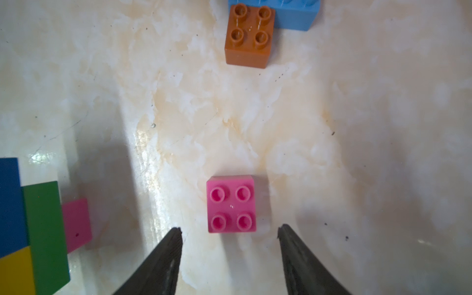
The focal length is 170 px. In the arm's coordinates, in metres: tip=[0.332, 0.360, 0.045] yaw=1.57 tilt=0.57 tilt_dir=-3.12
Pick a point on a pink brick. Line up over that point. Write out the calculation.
Pink brick: pixel (231, 204)
Where the gripper would land: (232, 228)
Offset right in the picture ≈ -0.001 m
Offset up in the picture ≈ 0.014 m
Picture right, in the arm's axes = (cos(yaw), sin(yaw)) = (cos(1.57), sin(1.57)) = (0.001, 1.000)
Picture up, in the arm's axes = (-sin(yaw), cos(yaw)) = (-1.000, 0.001)
Move = offset right · picture right + offset up · picture up = -0.001 · (0.001, 1.000) + 0.014 · (-1.000, 0.001) = (-0.014, -0.001) m
Goal = tip + move = (0.332, 0.360) + (-0.014, -0.001) = (0.318, 0.359) m
Distance to move = √((-0.014)² + (-0.001)²) = 0.014 m
Lined up before the move (within 0.02 m)? 0.014 < 0.02, so yes
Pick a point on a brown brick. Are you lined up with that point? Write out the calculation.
Brown brick: pixel (250, 36)
Where the gripper would land: (232, 228)
Offset right in the picture ≈ 0.012 m
Offset up in the picture ≈ 0.122 m
Picture right, in the arm's axes = (cos(yaw), sin(yaw)) = (cos(1.57), sin(1.57)) = (0.001, 1.000)
Picture up, in the arm's axes = (-sin(yaw), cos(yaw)) = (-1.000, 0.001)
Move = offset right · picture right + offset up · picture up = 0.012 · (0.001, 1.000) + 0.122 · (-1.000, 0.001) = (-0.122, 0.012) m
Goal = tip + move = (0.332, 0.360) + (-0.122, 0.012) = (0.210, 0.372) m
Distance to move = √((-0.122)² + 0.012²) = 0.123 m
Lined up (within 0.02 m)? 0.123 ≥ 0.02, so no
